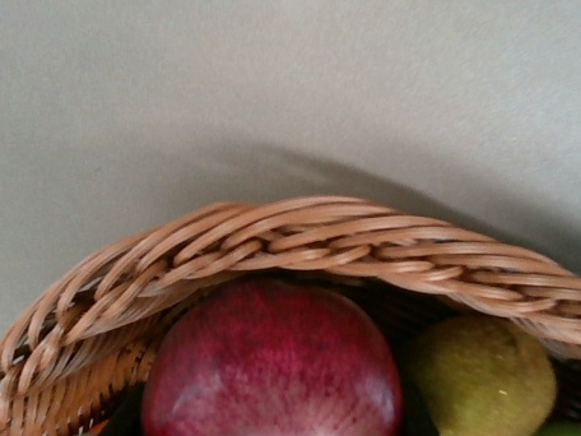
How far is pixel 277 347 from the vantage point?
11.6 cm

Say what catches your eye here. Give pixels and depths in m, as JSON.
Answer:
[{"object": "yellow-green round fruit", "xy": [483, 383], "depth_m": 0.151}, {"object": "dark-red apple", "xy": [269, 400], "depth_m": 0.111}, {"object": "wicker basket", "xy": [317, 235], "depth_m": 0.130}]

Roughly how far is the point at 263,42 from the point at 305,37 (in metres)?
0.015

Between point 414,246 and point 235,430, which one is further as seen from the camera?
point 414,246

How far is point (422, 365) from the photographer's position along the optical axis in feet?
0.524

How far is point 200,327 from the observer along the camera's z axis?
0.123 meters

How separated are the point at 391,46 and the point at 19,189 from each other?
0.504 ft

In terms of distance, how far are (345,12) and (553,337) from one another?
0.130m

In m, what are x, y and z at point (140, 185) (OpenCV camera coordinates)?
(-0.058, -0.013, 0.196)

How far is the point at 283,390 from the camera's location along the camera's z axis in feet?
0.366

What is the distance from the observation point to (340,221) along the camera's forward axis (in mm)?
132

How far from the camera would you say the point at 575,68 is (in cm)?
17.0

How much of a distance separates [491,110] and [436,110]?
20 millimetres

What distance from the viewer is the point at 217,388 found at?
0.112 meters

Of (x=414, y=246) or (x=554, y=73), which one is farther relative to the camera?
(x=554, y=73)

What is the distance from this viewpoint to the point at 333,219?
13.2 cm

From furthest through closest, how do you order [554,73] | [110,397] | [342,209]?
[110,397] → [554,73] → [342,209]

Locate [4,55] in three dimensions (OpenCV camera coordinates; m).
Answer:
(-0.104, -0.059, 0.183)
